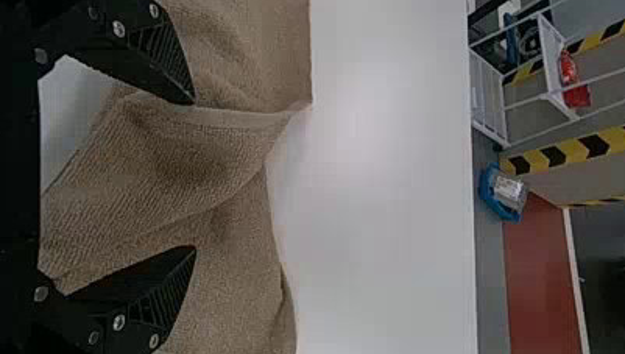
Query: Which has more distance from the camera: the towel near [167, 159] or the point at [298, 173]?
Result: point at [298, 173]
Query: how far is the towel near [167, 159] from the point at [298, 173] in real life
(in cm) A rough figure will do. Just the number.
Result: 11
Query: Which is nearest the camera out of the point at [619, 177] and the point at [204, 11]?
Result: point at [204, 11]
Query: For this image, determine the depth of the point at [88, 212]. (in cm) A rough figure will do. Just the number.
Result: 19
Query: Hey, which is nearer the camera, the point at [505, 145] or the point at [452, 200]?
Result: point at [452, 200]
Query: Guess how far the point at [591, 200] is from the lens. (in cm) A rough figure will do. Just the number.
Result: 221
